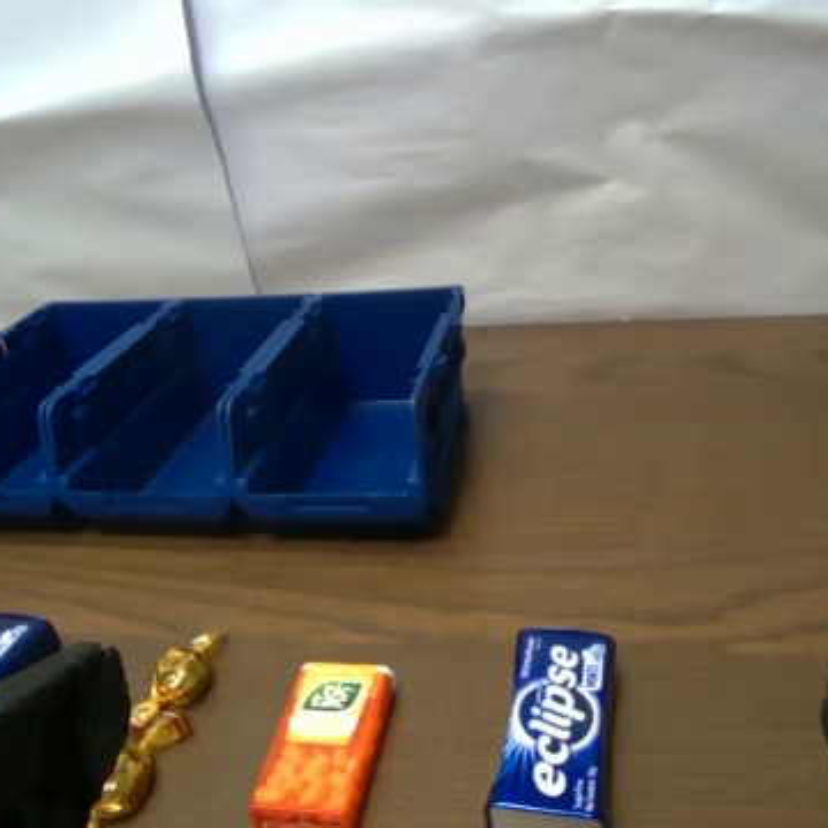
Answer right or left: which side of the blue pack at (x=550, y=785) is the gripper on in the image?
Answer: left
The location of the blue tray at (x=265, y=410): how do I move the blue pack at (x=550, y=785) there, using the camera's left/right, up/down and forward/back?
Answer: left 0.138 m / up 0.123 m / forward 0.161 m
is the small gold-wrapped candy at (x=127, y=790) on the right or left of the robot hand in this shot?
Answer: left
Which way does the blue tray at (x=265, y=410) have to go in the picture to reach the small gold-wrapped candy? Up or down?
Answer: down
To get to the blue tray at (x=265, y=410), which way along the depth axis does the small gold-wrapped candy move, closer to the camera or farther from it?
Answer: farther
